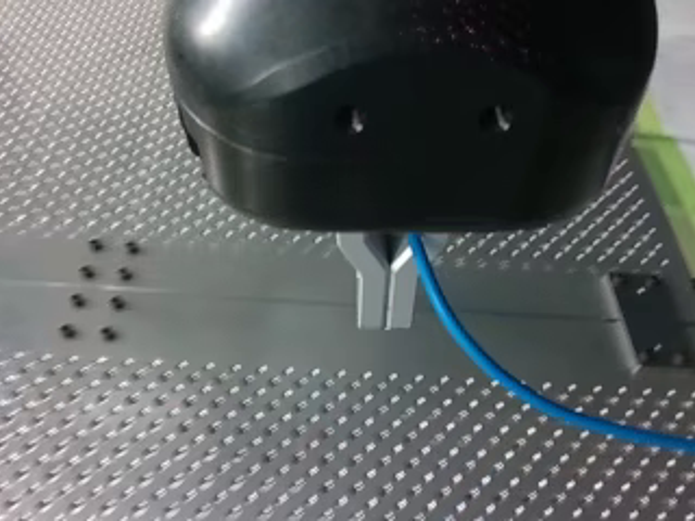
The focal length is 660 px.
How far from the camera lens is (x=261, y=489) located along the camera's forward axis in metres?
0.43

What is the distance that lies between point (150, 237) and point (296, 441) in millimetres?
231

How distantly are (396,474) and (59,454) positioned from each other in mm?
228

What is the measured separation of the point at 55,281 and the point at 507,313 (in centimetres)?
37.3

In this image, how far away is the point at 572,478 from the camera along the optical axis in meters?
0.46

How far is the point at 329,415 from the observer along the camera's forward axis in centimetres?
47.5

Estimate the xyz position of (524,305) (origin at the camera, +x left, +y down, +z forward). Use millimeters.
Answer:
(-151, 38, 564)

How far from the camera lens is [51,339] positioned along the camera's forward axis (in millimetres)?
496

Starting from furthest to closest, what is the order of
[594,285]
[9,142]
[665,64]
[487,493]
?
1. [665,64]
2. [9,142]
3. [594,285]
4. [487,493]

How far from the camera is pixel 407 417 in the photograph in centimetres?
48.1

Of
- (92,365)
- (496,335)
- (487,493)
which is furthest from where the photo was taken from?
(496,335)

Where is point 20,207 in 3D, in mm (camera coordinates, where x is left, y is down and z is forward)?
(289, -47, 583)

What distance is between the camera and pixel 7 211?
0.58 meters

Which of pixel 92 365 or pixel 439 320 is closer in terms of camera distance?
pixel 92 365

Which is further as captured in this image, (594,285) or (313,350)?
(594,285)

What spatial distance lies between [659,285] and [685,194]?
14.4 centimetres

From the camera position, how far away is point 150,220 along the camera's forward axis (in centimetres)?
58.7

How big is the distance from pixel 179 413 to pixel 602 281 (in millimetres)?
379

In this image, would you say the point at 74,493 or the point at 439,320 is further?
the point at 439,320

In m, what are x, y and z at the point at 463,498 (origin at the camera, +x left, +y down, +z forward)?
(-0.079, 0.161, 0.445)

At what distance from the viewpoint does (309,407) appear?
0.48m

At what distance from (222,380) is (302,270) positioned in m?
0.12

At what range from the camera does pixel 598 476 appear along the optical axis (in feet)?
1.53
